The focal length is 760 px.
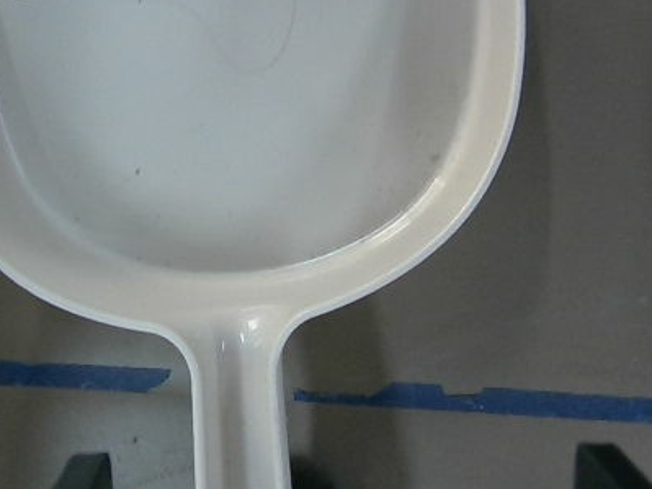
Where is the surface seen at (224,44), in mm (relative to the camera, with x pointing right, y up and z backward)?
(-44, 87, -325)

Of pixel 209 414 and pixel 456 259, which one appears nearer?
pixel 209 414

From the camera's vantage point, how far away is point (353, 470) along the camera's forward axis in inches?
12.70

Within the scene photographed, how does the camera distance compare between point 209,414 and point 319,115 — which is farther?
point 319,115

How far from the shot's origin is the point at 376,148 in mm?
323

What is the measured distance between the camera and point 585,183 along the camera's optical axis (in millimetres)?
325

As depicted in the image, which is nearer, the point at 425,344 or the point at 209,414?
the point at 209,414

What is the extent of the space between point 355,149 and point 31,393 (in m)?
0.17

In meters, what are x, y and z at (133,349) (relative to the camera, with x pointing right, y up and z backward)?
(-0.083, -0.045, -0.326)

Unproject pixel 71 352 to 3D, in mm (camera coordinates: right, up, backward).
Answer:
(-110, -47, -327)

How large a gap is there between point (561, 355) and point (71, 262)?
205 millimetres

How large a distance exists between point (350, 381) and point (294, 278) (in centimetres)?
5.8

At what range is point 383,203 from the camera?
322mm

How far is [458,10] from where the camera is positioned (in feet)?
1.05

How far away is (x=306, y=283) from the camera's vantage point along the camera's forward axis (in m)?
0.29

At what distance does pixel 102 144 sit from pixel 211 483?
14.9 cm

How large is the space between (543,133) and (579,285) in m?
0.07

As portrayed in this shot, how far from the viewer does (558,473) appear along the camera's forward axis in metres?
0.32

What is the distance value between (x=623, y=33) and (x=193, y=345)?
22.1 centimetres

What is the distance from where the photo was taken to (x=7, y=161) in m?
0.31

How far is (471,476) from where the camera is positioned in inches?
12.68
